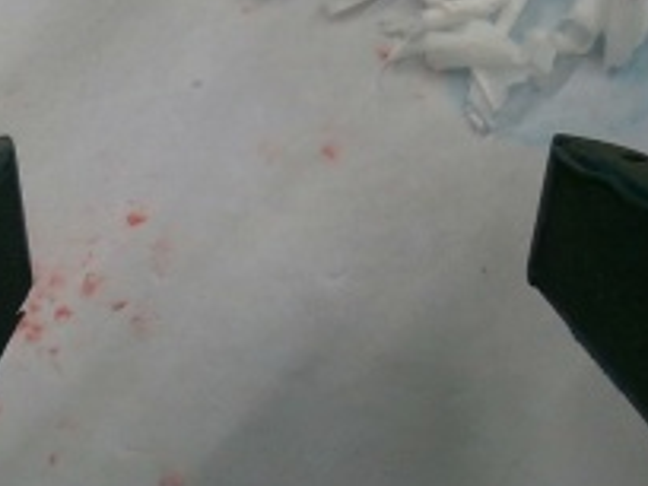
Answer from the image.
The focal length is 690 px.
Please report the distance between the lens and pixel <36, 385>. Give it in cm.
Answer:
I'd estimate 13.6 centimetres.
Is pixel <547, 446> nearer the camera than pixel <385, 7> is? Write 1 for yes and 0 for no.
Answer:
1
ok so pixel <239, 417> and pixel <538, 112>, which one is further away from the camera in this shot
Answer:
It would be pixel <538, 112>.
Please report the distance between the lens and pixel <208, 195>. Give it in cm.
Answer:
That's 15.2 centimetres.
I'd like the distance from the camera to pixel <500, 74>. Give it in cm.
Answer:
Pixel <500, 74> sits about 15.4 centimetres away.
